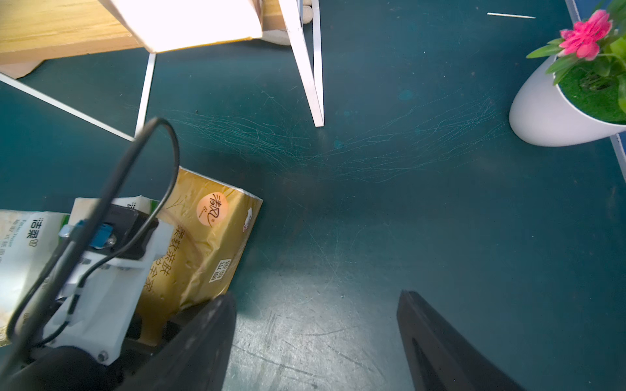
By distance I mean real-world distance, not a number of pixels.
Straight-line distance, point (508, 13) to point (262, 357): fifty-six centimetres.
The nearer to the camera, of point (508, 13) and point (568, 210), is point (568, 210).
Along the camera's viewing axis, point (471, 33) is thirty-three centimetres out.
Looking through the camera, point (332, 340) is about twenty-five centimetres away.
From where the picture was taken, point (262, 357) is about twenty-five centimetres away.
